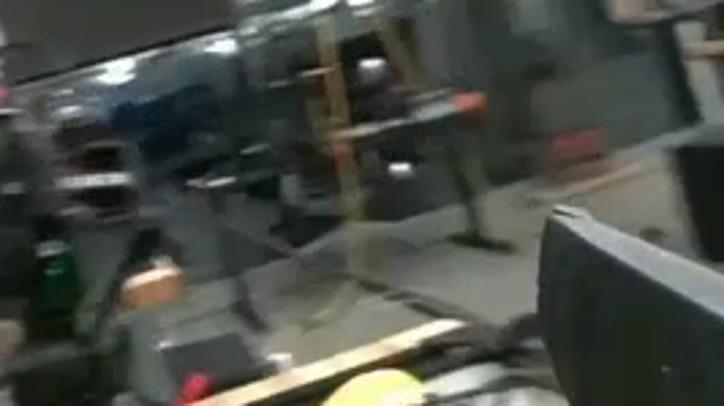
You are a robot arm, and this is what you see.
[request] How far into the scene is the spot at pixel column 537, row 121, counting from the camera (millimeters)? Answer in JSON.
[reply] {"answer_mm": 5188}
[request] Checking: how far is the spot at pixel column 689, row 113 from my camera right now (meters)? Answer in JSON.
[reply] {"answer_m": 5.487}
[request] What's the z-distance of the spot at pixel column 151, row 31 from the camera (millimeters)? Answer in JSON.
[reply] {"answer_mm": 4414}
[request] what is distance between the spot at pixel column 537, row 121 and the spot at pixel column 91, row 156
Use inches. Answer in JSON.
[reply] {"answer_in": 186.1}
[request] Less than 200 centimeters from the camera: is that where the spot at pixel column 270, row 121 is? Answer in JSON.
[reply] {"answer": false}
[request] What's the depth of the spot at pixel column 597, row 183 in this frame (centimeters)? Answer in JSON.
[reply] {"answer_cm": 521.5}
